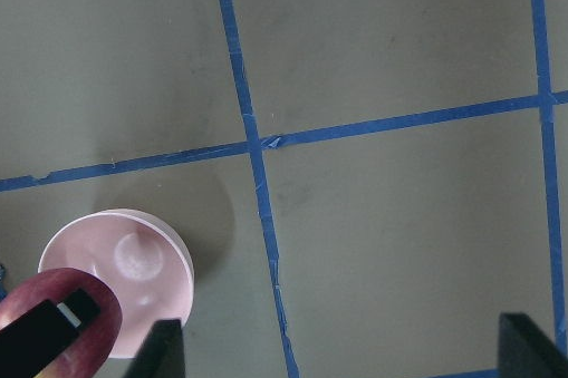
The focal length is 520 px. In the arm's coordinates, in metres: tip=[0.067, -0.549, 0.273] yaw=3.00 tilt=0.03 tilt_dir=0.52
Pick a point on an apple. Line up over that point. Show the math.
Apple: pixel (77, 364)
Where the gripper would land: (323, 173)
Gap right in the image ≈ -0.145 m
Gap up in the image ≈ -0.083 m
Image right, in the arm's axes = (cos(yaw), sin(yaw)) = (cos(3.00), sin(3.00)) = (-0.990, 0.141)
Image up, in the arm's axes = (-sin(yaw), cos(yaw)) = (-0.141, -0.990)
Move = gap right × image right + gap up × image up = -0.145 × (-0.990, 0.141) + (-0.083) × (-0.141, -0.990) = (0.155, 0.062) m
Goal = tip + move = (0.067, -0.549) + (0.155, 0.062) = (0.222, -0.487) m
Length of the move = √(0.155² + 0.062²) = 0.167 m
Already lined up (within 0.02 m)? 0.167 ≥ 0.02, so no
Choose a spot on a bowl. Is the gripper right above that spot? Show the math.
Bowl: pixel (130, 249)
Where the gripper would land: (323, 173)
Gap right in the image ≈ -0.166 m
Gap up in the image ≈ -0.064 m
Image right, in the arm's axes = (cos(yaw), sin(yaw)) = (cos(3.00), sin(3.00)) = (-0.990, 0.141)
Image up, in the arm's axes = (-sin(yaw), cos(yaw)) = (-0.141, -0.990)
Move = gap right × image right + gap up × image up = -0.166 × (-0.990, 0.141) + (-0.064) × (-0.141, -0.990) = (0.173, 0.040) m
Goal = tip + move = (0.067, -0.549) + (0.173, 0.040) = (0.240, -0.509) m
Length of the move = √(0.173² + 0.040²) = 0.178 m
Lined up (within 0.02 m)? 0.178 ≥ 0.02, so no
